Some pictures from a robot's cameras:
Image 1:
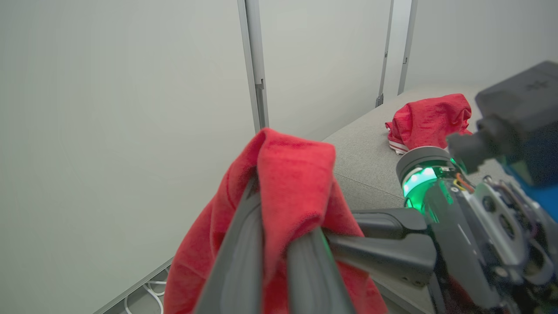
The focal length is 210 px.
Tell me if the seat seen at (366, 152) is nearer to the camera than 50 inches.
yes
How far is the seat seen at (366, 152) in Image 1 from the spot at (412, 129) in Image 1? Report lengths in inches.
roughly 4.2 inches
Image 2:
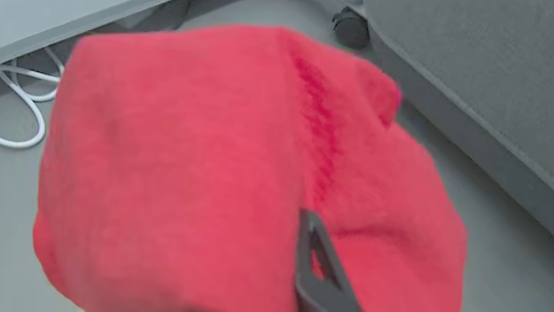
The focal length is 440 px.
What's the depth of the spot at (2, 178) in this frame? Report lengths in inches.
roughly 20.2 inches
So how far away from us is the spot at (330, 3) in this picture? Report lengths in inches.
roughly 29.5 inches
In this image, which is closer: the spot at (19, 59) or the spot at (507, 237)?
the spot at (507, 237)
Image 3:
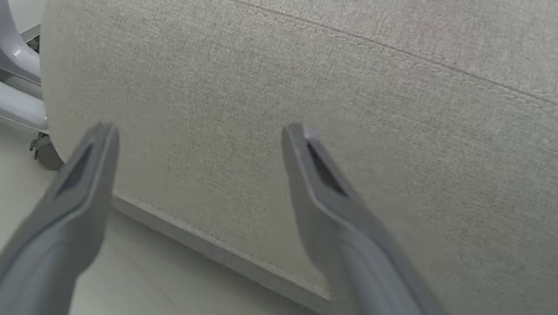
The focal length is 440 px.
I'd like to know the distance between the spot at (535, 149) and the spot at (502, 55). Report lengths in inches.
roughly 2.1 inches
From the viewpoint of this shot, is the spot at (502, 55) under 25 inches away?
yes
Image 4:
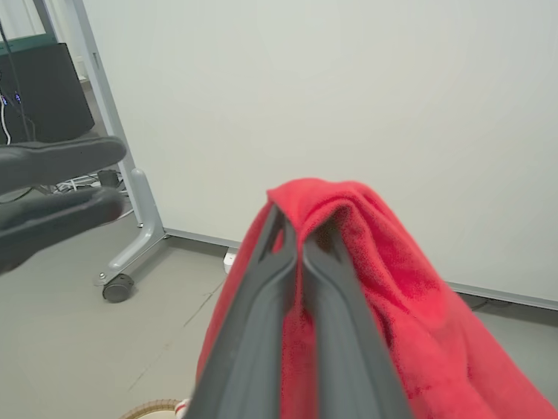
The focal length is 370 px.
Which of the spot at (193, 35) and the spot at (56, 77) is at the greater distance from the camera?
the spot at (56, 77)
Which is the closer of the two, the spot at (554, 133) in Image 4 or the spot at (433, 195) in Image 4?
the spot at (554, 133) in Image 4
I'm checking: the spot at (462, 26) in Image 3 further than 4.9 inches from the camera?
yes
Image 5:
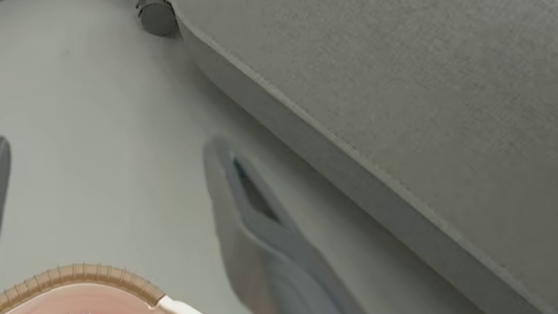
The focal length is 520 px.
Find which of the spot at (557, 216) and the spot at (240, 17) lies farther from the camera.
the spot at (240, 17)
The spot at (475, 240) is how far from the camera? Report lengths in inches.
roughly 17.2 inches
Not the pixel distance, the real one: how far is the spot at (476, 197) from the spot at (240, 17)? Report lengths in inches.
roughly 9.1 inches
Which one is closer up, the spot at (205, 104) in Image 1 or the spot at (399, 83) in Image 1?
the spot at (205, 104) in Image 1
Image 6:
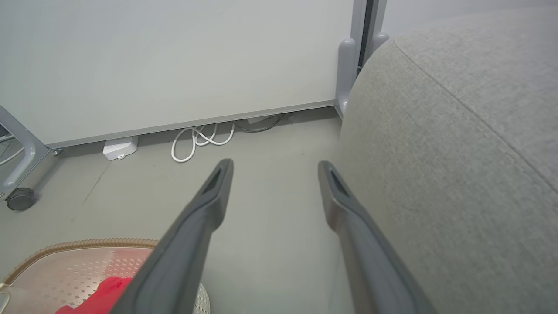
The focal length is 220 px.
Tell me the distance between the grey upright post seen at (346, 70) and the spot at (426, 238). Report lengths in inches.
roughly 19.0 inches
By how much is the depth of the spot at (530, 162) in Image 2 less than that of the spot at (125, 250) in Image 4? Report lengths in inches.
18.2 inches
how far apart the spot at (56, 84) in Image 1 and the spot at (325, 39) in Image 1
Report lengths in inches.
roughly 33.5 inches
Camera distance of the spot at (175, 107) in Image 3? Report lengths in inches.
roughly 12.0 inches
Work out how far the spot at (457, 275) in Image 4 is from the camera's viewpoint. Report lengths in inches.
roughly 25.0 inches
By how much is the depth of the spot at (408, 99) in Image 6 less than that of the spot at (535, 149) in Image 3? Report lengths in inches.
2.7 inches
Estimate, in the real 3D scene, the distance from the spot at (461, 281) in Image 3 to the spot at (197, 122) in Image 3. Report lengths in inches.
roughly 8.0 inches
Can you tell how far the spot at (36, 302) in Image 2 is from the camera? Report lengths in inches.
roughly 16.9 inches
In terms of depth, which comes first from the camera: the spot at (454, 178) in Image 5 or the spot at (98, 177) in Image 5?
the spot at (454, 178) in Image 5
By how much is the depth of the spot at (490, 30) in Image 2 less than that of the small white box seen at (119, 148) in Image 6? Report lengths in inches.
10.1 inches
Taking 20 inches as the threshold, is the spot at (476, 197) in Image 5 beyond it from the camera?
no
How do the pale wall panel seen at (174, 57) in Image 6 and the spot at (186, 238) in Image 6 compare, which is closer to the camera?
the spot at (186, 238) in Image 6
